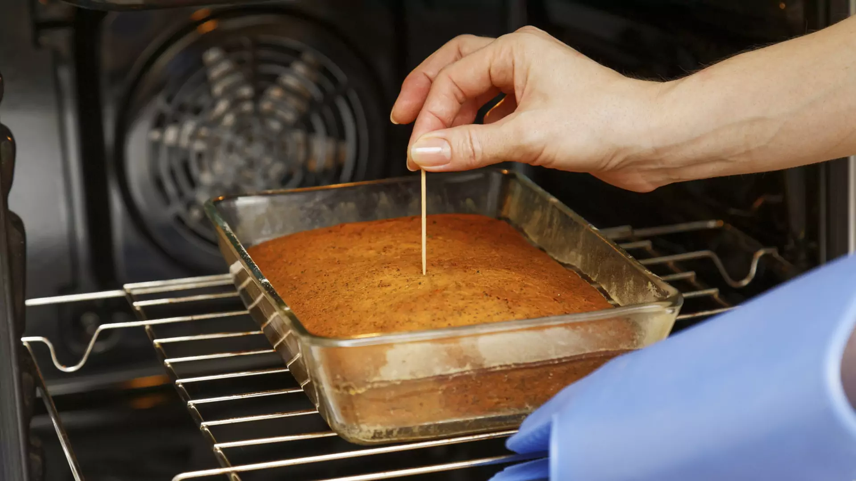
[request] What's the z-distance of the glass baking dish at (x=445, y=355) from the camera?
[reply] 77.9 centimeters
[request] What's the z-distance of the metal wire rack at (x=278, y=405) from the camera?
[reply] 106.9 centimeters
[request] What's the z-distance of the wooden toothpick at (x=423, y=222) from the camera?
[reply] 90.4 centimeters
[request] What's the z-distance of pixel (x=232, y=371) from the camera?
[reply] 108.2 centimeters
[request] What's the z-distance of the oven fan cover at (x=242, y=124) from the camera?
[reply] 108.1 centimeters
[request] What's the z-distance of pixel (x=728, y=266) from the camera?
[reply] 102.4 centimeters
